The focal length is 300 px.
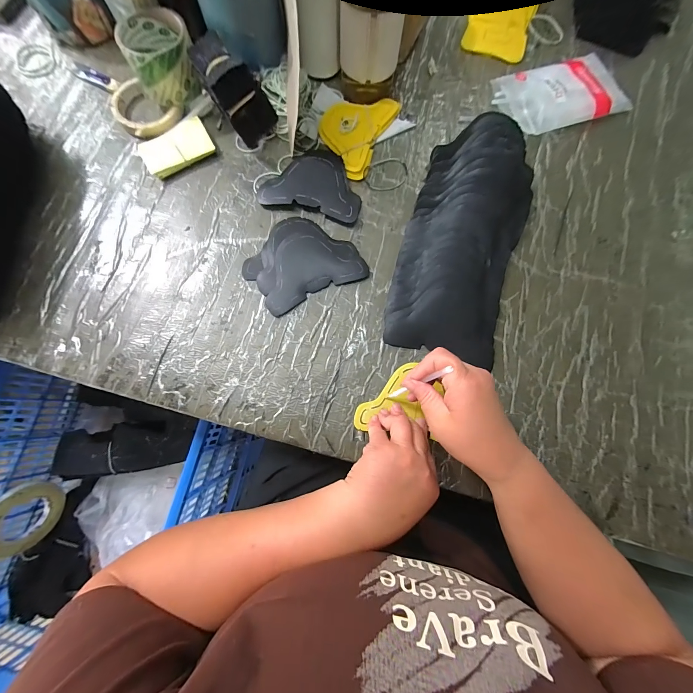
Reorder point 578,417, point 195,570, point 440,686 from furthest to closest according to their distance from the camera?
point 578,417 → point 195,570 → point 440,686

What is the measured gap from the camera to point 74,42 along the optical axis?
1.470 feet

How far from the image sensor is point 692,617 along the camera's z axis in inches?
20.52

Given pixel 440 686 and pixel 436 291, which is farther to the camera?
pixel 436 291

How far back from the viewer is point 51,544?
2.147 ft

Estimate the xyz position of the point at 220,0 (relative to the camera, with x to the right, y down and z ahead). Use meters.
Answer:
(-0.157, -0.431, 0.371)

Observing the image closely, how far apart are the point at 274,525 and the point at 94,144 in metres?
0.551

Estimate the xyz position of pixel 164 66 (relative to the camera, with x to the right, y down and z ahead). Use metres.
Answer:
(-0.230, -0.353, 0.376)

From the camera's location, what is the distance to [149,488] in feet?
2.154

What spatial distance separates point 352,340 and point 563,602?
12.20 inches

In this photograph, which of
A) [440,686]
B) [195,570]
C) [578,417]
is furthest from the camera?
[578,417]

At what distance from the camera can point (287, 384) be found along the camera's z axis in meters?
0.354

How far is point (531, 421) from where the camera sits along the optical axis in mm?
348

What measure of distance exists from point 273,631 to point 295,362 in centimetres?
23.7

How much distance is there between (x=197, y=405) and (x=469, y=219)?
40.4 cm

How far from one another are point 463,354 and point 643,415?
219 mm

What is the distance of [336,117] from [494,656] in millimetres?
587

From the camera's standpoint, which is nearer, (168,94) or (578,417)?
(578,417)

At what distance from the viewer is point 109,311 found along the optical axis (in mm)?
369

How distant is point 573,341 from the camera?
37.0cm

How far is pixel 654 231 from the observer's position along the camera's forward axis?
1.336ft

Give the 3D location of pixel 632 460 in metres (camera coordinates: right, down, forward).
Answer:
(0.325, 0.130, 0.339)
